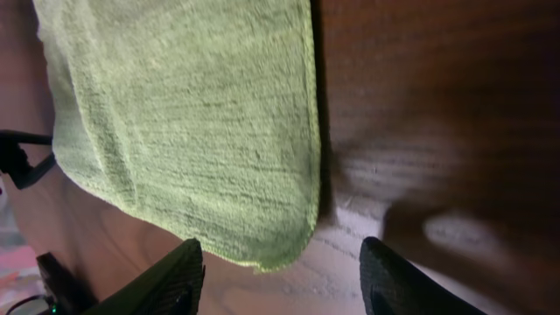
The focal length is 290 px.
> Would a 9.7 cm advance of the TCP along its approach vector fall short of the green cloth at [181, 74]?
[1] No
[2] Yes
[1]
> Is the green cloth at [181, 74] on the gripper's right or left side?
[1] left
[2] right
[1]
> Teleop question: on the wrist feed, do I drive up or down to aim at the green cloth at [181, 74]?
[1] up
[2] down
[1]
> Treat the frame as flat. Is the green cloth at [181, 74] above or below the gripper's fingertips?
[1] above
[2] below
[1]
